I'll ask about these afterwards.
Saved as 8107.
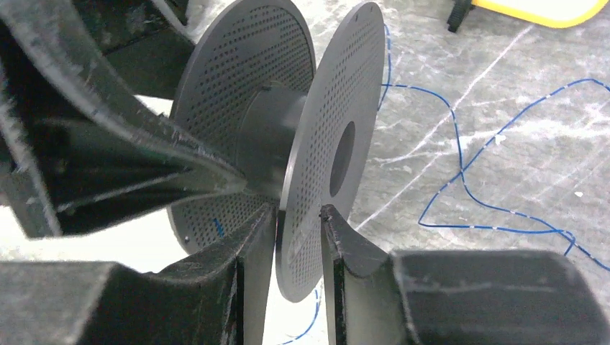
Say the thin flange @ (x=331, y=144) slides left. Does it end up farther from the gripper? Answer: no
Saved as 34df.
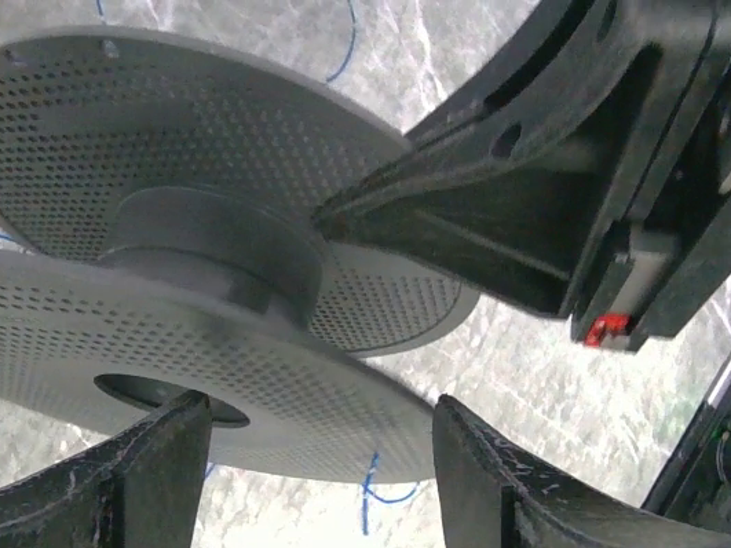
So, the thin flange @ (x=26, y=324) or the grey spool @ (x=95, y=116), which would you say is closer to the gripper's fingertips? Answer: the thin flange
